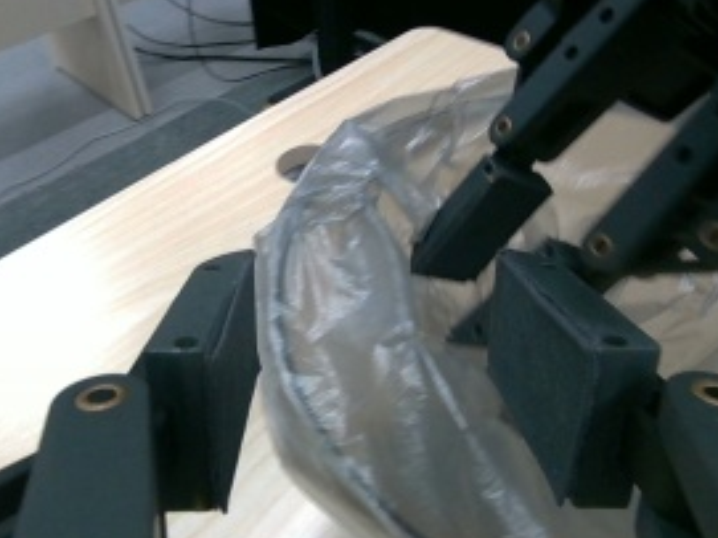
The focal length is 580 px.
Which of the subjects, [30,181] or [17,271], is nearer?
[17,271]

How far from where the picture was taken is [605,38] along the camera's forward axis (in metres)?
0.128

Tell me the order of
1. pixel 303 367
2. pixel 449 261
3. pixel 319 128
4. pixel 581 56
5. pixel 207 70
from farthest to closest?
pixel 207 70 > pixel 319 128 > pixel 449 261 > pixel 581 56 > pixel 303 367

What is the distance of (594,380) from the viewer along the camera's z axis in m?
0.071

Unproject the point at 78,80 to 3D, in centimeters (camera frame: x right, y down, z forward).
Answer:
(-92.6, -62.1, 183.7)

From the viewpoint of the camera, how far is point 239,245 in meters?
0.384

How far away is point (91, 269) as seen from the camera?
14.61 inches

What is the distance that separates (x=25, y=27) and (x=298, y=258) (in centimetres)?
155.7

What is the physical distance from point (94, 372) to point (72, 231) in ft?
0.420

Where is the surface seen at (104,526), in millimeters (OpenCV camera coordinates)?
(-22, 22, 49)

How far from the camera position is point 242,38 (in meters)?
1.902

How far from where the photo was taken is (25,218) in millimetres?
1380

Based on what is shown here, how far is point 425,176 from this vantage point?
0.601 ft

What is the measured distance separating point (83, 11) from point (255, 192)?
1.330 m

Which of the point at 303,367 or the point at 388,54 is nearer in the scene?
the point at 303,367

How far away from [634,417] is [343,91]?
484mm

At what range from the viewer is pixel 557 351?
7.8 cm

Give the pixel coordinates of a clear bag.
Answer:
(369, 377)
